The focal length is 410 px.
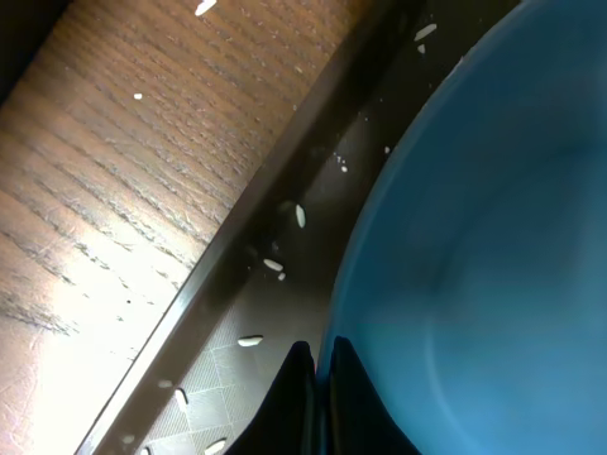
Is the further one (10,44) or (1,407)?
(1,407)

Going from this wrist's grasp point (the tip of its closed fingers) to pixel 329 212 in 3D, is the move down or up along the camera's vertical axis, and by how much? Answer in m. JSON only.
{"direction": "up", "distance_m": 0.039}

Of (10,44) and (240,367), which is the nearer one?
(10,44)

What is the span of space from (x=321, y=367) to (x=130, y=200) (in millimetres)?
75

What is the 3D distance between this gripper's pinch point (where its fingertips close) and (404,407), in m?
0.033

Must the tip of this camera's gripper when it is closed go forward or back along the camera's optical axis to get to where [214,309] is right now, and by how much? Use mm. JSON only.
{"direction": "forward", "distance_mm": 30}

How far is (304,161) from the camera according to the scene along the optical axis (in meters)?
0.122

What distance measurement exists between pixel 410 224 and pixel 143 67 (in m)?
0.086

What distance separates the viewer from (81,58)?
11.4 centimetres

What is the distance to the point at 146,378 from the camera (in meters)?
0.126

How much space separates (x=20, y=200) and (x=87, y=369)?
0.053 meters

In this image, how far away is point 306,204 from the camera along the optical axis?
0.124 metres

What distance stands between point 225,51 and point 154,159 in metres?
0.037

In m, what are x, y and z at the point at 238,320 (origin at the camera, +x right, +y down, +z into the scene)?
(-0.020, 0.028, 0.126)

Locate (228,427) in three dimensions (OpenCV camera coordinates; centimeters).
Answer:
(-2.4, 6.3, 12.9)

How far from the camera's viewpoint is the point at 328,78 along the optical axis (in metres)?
0.120

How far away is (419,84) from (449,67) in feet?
0.035

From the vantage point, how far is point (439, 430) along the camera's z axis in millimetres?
114

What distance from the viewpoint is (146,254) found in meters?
0.122

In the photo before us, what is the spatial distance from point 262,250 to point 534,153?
0.082 meters

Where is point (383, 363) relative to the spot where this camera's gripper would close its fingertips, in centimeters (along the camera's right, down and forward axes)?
(1.9, 0.1, 1.2)

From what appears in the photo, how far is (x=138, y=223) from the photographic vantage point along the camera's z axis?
12.1 cm

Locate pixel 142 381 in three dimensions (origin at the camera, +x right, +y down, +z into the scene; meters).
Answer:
(-0.049, 0.047, 0.126)

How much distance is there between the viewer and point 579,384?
0.122 m
